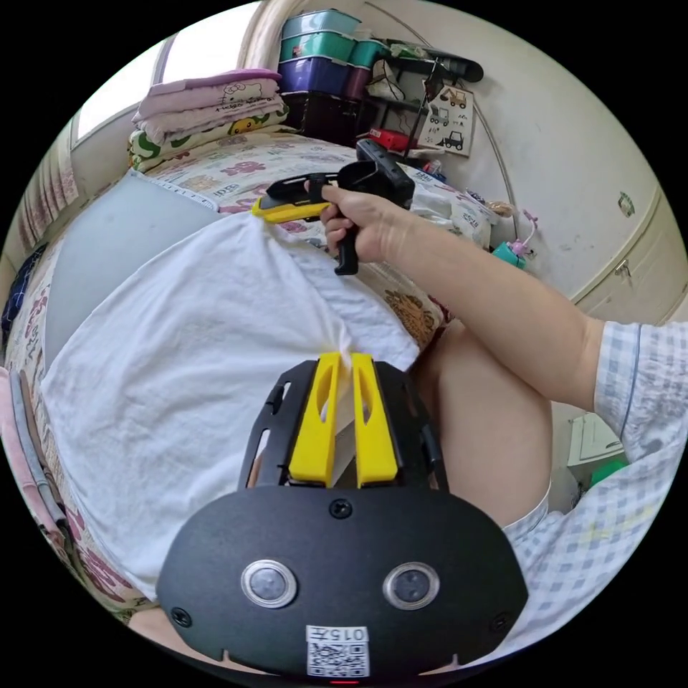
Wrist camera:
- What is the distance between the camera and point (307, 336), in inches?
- Around 8.6 inches
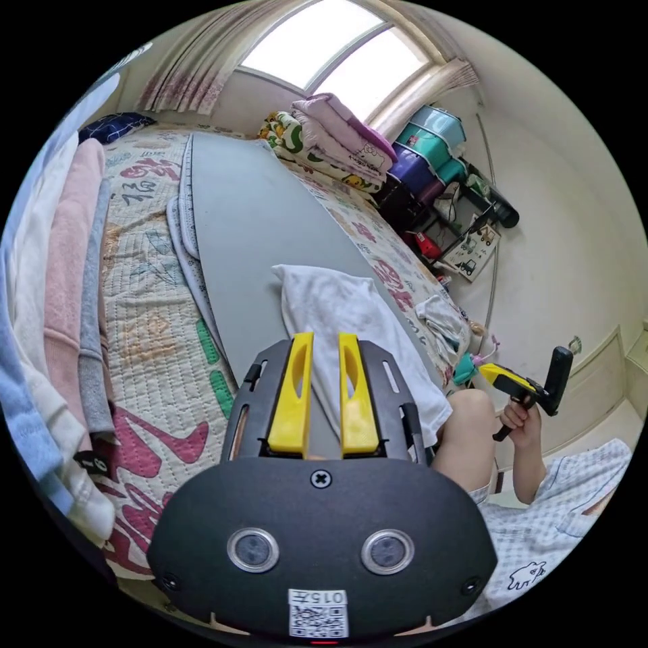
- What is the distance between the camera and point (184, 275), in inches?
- Around 9.5 inches
